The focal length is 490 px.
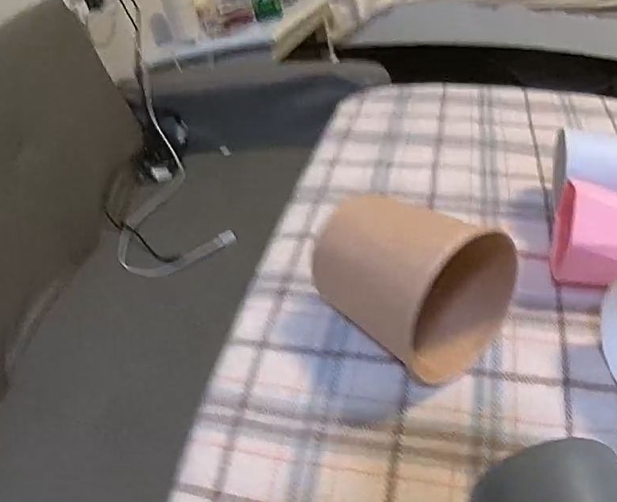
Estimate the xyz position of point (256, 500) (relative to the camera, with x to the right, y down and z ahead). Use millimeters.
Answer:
(-30, 127, 231)

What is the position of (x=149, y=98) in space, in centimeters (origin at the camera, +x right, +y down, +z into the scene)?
(-33.5, -33.2, 96.7)

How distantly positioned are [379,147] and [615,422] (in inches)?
13.04

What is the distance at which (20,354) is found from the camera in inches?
27.30

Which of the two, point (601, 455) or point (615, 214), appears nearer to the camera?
point (601, 455)

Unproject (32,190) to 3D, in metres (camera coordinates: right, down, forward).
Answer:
(-0.472, -0.131, 0.749)

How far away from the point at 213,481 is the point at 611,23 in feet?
5.180

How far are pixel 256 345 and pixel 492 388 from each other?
14.9 cm

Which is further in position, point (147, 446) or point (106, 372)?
point (106, 372)

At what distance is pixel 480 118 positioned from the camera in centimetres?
48.5

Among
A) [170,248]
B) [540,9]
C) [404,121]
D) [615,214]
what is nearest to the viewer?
[615,214]

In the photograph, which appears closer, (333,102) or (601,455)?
(601,455)

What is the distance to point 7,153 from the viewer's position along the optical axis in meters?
0.708

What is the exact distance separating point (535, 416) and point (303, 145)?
0.765 m

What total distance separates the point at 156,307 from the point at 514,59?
1691 millimetres

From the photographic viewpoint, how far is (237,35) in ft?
3.644

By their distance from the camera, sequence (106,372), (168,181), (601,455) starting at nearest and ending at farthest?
(601,455)
(106,372)
(168,181)

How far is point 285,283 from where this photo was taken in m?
0.349

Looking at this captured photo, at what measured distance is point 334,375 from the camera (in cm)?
28.1

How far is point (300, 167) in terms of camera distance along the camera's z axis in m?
0.867

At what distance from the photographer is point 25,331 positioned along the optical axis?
2.339 ft

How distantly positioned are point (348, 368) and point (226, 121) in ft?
2.544

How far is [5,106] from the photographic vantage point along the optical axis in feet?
2.312
